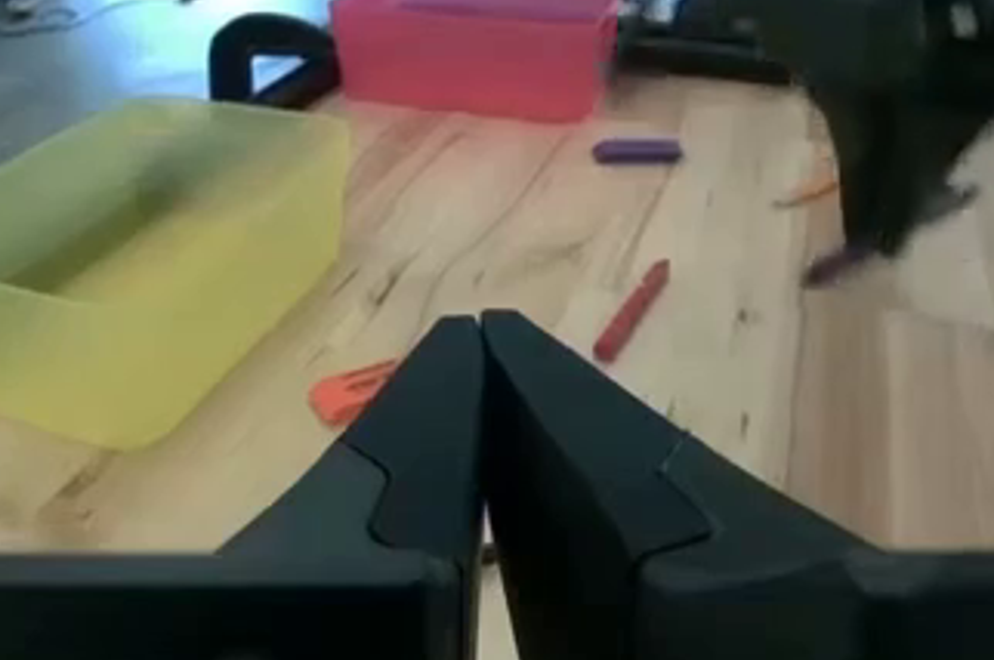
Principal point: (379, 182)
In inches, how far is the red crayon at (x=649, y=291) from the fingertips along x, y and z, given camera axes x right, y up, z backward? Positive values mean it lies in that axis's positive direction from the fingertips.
(4.4, -1.2, -13.4)
